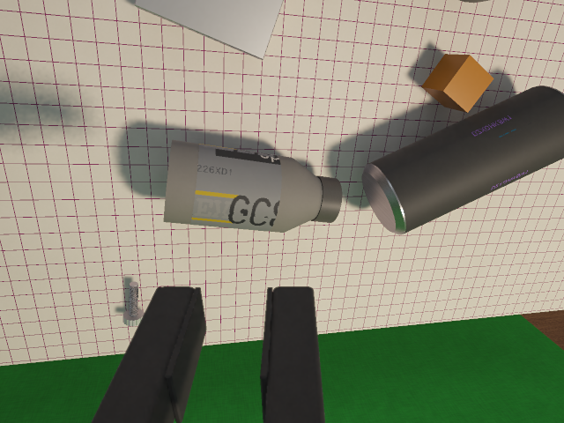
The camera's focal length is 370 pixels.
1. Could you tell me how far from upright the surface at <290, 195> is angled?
approx. 70°
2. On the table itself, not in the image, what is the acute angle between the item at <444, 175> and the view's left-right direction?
approx. 22°
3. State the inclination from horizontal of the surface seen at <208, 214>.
approx. 23°
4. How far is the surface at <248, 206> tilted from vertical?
approx. 87°
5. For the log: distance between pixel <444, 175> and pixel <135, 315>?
approx. 22.9 cm
